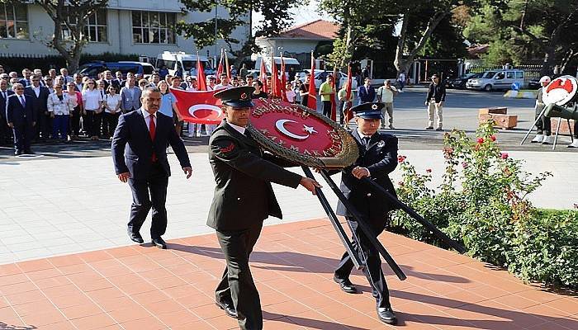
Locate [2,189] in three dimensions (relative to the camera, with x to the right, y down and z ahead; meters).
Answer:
(-4.80, 0.41, 9.88)

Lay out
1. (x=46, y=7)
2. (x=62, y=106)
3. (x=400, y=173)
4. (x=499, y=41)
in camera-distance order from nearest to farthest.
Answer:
(x=400, y=173), (x=62, y=106), (x=46, y=7), (x=499, y=41)

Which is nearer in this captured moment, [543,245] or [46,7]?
[543,245]

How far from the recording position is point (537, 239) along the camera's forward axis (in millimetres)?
5816

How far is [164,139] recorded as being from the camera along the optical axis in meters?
6.80

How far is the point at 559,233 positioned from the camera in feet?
19.3

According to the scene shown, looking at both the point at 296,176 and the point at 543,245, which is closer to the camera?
the point at 296,176

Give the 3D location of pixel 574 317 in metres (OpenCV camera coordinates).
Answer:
(2.48, 1.33, 5.14)

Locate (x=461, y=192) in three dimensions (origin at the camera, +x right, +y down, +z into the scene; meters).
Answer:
(2.17, 0.35, 7.40)

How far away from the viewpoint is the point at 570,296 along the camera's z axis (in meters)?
5.62

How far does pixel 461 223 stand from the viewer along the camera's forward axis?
6.91 metres

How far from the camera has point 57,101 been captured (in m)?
14.9

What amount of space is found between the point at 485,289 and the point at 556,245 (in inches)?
32.5

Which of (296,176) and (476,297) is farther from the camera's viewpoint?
(476,297)

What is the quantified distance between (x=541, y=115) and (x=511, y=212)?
10.2 metres

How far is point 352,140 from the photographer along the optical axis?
511 cm

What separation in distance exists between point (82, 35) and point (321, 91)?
2503 centimetres

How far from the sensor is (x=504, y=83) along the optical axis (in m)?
44.6

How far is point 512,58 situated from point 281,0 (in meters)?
23.4

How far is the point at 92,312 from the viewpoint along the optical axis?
5.07 metres

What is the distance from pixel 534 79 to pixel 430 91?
1388 inches

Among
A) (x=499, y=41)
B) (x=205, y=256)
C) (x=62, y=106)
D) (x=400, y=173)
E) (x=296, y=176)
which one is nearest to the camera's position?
(x=296, y=176)

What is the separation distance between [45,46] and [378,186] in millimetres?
41470
